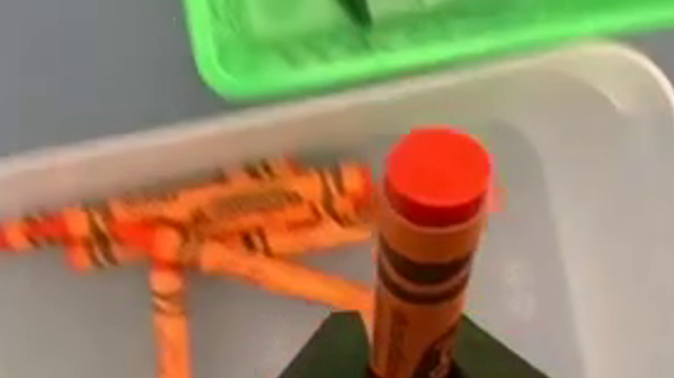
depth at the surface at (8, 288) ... 22 cm
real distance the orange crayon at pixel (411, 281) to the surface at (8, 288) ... 17 cm
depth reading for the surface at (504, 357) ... 9 cm
